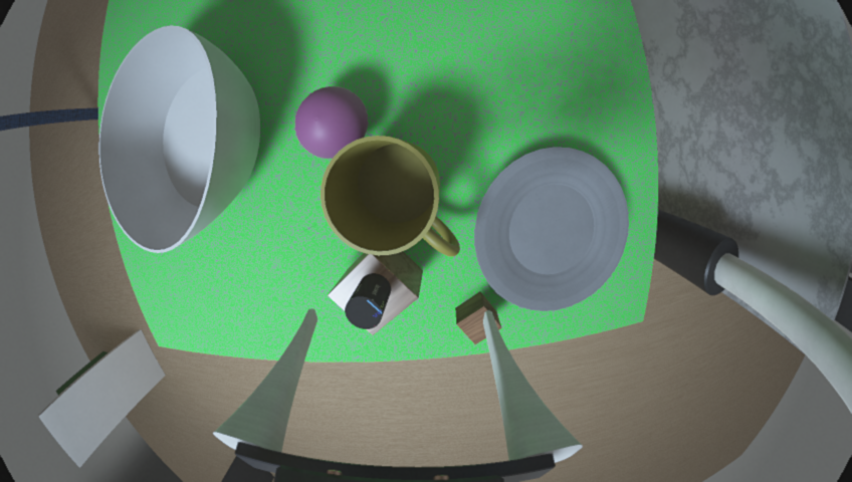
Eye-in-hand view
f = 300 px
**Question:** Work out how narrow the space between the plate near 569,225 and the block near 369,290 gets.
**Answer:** about 5.8 centimeters

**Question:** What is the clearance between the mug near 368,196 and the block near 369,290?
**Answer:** about 1.1 centimeters

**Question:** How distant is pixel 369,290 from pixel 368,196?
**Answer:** about 10.9 centimeters

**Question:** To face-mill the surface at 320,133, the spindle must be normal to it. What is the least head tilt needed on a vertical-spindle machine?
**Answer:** about 21 degrees

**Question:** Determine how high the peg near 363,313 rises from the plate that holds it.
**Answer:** about 4.3 centimeters

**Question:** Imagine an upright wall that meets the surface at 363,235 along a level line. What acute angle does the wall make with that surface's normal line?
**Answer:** about 90 degrees

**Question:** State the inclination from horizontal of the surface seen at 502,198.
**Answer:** about 23 degrees

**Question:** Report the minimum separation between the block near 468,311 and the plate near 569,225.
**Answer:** about 1.6 centimeters

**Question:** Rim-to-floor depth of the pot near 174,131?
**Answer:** about 9.9 centimeters

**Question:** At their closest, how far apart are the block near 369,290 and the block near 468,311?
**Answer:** about 5.7 centimeters

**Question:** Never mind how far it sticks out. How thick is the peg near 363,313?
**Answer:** about 2.9 centimeters

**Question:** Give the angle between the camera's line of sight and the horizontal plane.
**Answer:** about 73 degrees

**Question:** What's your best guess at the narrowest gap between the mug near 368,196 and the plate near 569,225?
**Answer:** about 2.2 centimeters

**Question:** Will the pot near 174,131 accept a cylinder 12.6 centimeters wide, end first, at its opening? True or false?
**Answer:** true

